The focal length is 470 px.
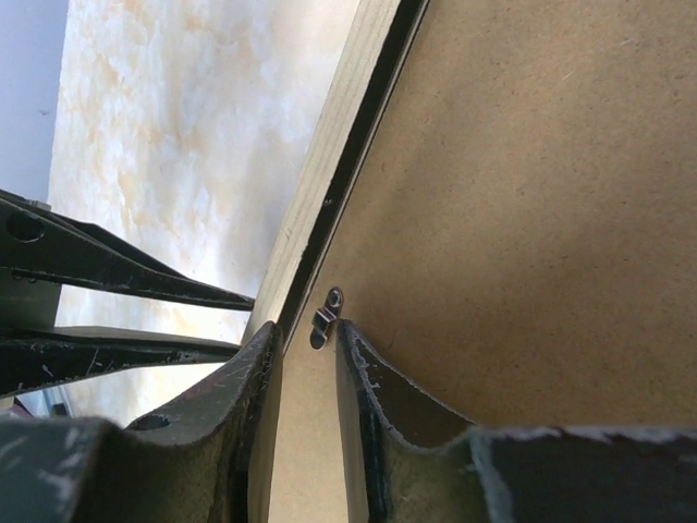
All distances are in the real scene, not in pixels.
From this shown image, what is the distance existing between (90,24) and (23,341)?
0.330 meters

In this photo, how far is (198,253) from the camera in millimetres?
245

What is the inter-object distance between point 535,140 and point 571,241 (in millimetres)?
24

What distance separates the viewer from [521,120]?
0.361 feet

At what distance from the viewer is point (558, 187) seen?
4.13 inches

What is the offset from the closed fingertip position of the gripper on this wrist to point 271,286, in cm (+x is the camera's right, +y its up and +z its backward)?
(-1.5, 1.3, -1.7)

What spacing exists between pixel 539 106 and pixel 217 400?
92 millimetres

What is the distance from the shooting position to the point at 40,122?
0.490 metres

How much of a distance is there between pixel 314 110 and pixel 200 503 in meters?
0.149

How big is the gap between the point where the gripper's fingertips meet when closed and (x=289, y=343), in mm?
31

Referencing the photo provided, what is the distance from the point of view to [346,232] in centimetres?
15.1

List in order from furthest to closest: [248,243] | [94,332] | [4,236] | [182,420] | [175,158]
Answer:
1. [175,158]
2. [248,243]
3. [94,332]
4. [4,236]
5. [182,420]

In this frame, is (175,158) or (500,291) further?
(175,158)

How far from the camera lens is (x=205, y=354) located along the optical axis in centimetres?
16.3

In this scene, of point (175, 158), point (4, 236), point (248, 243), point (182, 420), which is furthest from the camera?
point (175, 158)

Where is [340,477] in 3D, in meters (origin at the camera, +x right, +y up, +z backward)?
(-0.003, -0.073, -0.157)

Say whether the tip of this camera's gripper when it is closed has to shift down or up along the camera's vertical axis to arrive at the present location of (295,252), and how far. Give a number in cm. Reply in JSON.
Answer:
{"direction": "up", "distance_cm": 2.5}

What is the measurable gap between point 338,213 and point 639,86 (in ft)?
0.282

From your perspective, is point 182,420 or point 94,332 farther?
point 94,332

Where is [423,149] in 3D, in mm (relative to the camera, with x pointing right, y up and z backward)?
(20, 30, -129)

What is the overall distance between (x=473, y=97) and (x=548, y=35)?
0.81 inches

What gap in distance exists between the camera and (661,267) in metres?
0.092

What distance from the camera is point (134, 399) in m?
0.324

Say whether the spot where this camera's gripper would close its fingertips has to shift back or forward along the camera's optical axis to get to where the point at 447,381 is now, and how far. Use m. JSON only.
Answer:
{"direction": "back", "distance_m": 0.022}

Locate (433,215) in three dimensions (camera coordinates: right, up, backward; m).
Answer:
(0.023, 0.012, -0.128)

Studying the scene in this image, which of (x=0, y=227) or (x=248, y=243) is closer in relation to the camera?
(x=0, y=227)

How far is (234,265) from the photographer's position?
221mm
